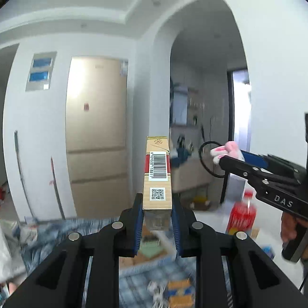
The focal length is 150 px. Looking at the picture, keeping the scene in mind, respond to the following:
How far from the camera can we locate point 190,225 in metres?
0.075

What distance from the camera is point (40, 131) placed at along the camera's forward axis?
124.4cm

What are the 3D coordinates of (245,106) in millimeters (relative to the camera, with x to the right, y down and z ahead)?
(1800, -971, 2357)

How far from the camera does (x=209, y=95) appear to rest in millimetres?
2148

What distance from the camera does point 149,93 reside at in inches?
54.20

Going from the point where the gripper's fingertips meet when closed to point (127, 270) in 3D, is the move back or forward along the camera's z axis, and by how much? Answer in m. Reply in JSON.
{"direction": "forward", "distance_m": 0.163}

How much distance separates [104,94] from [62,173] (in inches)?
40.45

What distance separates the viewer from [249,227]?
344mm

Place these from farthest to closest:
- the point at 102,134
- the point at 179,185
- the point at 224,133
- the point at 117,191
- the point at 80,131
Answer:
the point at 224,133 → the point at 179,185 → the point at 117,191 → the point at 102,134 → the point at 80,131

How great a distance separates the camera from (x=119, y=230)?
71 millimetres

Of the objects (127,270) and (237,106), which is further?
(237,106)

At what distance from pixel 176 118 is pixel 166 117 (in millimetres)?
617

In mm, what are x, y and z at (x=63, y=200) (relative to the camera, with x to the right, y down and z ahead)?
(-1111, 553, 1467)

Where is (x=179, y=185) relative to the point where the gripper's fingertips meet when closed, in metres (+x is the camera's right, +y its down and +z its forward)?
(0.308, 0.329, 1.570)

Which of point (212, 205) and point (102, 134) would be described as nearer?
point (102, 134)

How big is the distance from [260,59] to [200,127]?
6.252 ft

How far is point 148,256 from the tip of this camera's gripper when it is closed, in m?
0.370

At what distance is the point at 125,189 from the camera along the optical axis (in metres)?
1.303

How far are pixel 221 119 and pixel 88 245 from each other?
228.6 centimetres

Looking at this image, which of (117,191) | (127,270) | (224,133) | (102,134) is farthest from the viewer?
(224,133)

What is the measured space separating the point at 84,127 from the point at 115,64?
2.021 ft

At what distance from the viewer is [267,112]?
0.462m

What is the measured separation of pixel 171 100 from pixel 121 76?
3.236 feet

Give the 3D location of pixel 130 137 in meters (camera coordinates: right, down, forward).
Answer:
(-0.294, -0.205, 1.815)

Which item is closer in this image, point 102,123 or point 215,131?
point 102,123

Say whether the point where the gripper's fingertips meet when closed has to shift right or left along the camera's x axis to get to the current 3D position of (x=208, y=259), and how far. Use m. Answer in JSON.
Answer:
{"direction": "right", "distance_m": 0.021}

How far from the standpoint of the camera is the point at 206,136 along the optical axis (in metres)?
2.260
